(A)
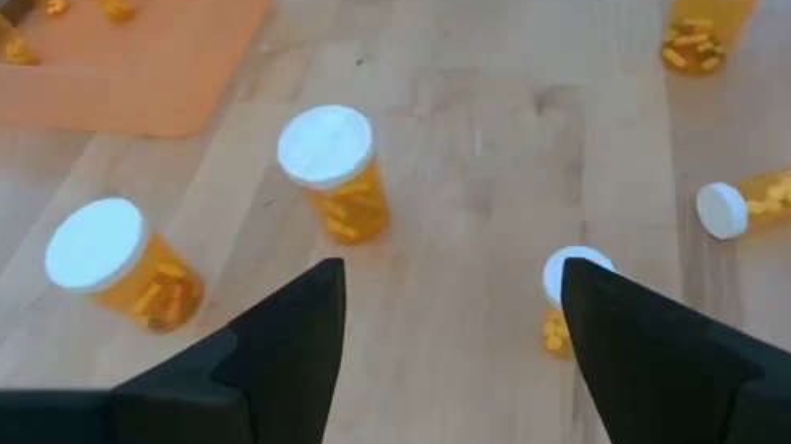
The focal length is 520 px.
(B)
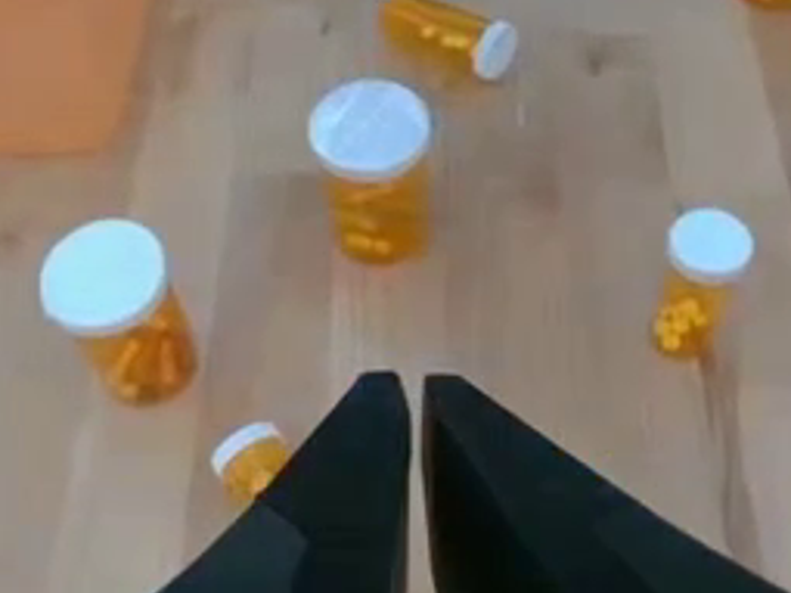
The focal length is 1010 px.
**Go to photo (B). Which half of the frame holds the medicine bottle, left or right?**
left

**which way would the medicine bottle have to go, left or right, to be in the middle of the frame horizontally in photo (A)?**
right

